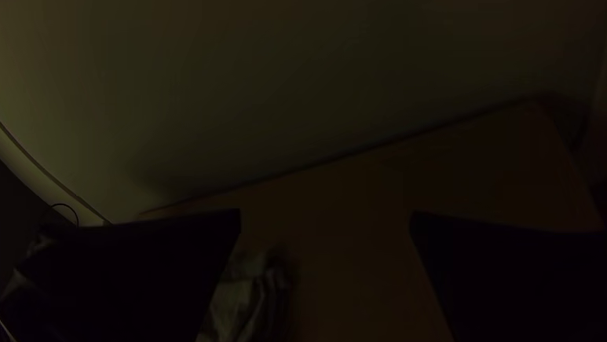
est. distance the point at (193,148) to the t-shirt at (237,315)	36cm
more distant: the t-shirt at (237,315) or the point at (543,153)	The t-shirt at (237,315)
shallower of the point at (544,51) and the point at (193,148)	The point at (544,51)
range the point at (557,137) to the point at (217,57)	58cm
viewer distance to the point at (357,154)	52cm
measured depth of the point at (487,108)	42cm
estimated 3D distance, the point at (357,154) to the point at (487,108)	28cm
the point at (217,57) camera depth	39cm
